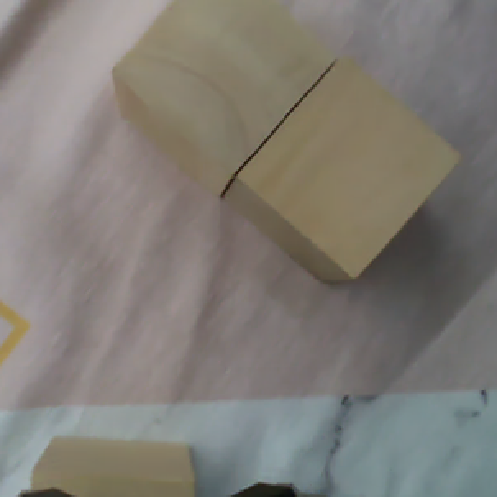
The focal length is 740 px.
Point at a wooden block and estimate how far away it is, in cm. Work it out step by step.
Location: (353, 163)
Edge pixels: (282, 124), (400, 227)
Size in pixels = √((400 - 282)² + (227 - 124)²) = 157 px
True size ≈ 5.8 cm
Distance = focal length × true size / size in pixels = 740 × 5.8 / 157 = 27.3 cm
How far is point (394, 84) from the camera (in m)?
0.334
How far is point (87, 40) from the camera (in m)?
0.329
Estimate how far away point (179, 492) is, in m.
0.270
